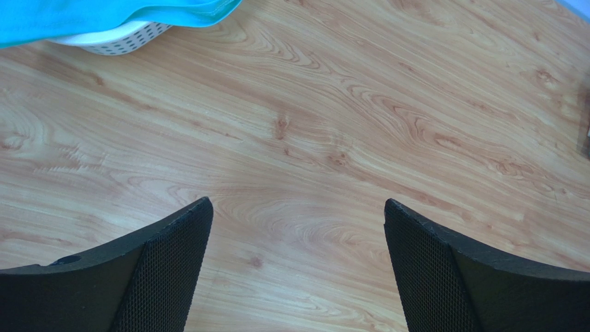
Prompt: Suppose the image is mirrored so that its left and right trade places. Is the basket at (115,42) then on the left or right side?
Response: right

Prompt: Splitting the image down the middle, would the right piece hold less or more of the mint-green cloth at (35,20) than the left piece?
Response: less

